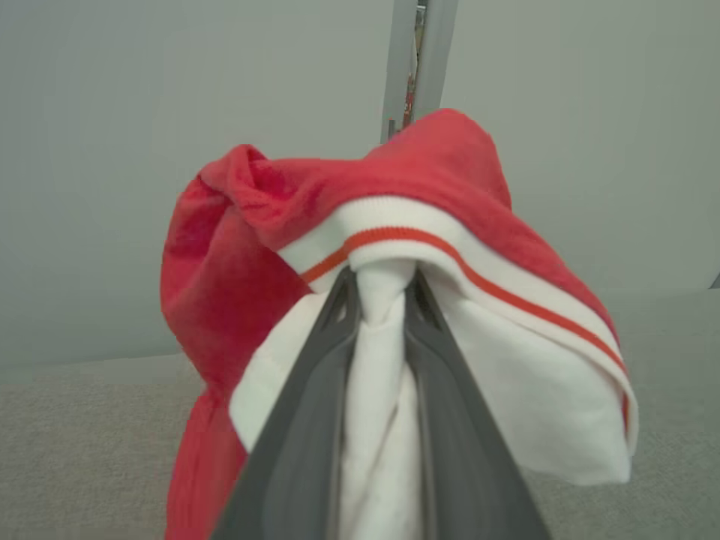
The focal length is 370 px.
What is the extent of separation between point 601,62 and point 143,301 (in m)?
0.758

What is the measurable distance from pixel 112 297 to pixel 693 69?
3.180 ft

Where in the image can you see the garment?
[369,226]

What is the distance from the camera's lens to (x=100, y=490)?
203 mm

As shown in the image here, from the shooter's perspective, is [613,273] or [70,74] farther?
[613,273]

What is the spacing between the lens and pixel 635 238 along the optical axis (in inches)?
28.25

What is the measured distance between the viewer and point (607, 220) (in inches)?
26.53

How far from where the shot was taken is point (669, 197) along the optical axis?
68.2 centimetres

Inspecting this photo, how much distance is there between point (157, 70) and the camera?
39.6 centimetres

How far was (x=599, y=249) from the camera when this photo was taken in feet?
2.330

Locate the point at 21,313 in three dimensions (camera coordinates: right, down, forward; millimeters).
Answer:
(-476, 62, 508)

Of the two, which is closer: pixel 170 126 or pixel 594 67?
pixel 170 126

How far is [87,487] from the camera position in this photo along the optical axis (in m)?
0.203

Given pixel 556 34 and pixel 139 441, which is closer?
pixel 139 441

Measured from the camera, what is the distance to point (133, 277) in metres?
0.518

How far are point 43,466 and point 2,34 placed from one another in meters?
0.419

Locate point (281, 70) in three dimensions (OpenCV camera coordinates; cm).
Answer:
(-9.2, -23.7, 42.5)

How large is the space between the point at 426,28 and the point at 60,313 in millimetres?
632
